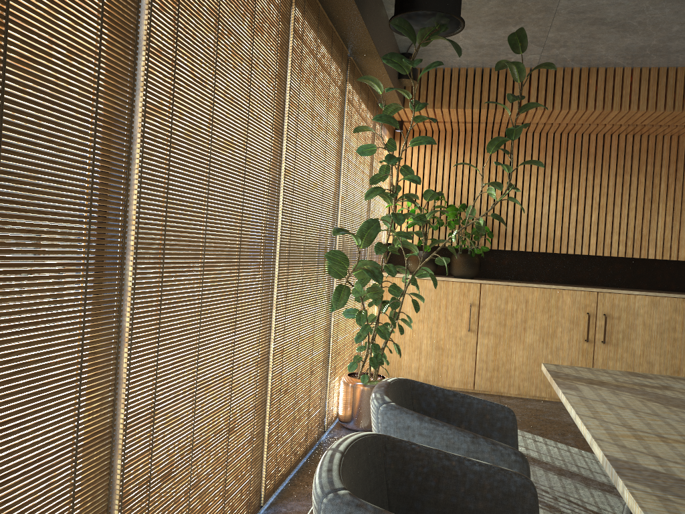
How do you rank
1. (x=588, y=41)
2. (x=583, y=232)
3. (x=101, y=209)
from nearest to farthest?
(x=101, y=209), (x=588, y=41), (x=583, y=232)

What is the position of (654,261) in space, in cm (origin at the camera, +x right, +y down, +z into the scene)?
(370, 5, 703)

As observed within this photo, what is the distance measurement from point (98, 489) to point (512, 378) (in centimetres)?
551

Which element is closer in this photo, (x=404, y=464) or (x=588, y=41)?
(x=404, y=464)

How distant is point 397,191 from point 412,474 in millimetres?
3092

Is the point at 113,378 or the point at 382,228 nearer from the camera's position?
the point at 113,378

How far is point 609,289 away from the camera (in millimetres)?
6414

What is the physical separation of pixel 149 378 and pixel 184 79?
108cm

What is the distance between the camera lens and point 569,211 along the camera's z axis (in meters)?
7.24

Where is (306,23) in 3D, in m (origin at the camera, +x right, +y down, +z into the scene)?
(-0.22, -1.40, 3.56)

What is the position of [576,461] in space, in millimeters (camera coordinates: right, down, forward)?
(1802, 1575, 4572)

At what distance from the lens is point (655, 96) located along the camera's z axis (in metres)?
5.81

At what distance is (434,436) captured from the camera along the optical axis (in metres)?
2.22

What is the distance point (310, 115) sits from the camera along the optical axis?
149 inches

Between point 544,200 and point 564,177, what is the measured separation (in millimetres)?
444

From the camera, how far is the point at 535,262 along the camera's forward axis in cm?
732

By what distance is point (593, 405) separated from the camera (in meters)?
2.47

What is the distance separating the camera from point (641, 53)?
5.48 metres

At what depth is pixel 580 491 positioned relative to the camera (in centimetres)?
397

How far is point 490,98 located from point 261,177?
391 centimetres

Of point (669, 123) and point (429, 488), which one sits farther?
point (669, 123)

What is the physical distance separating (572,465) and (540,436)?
28.0 inches

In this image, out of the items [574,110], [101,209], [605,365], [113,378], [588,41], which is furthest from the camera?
[605,365]
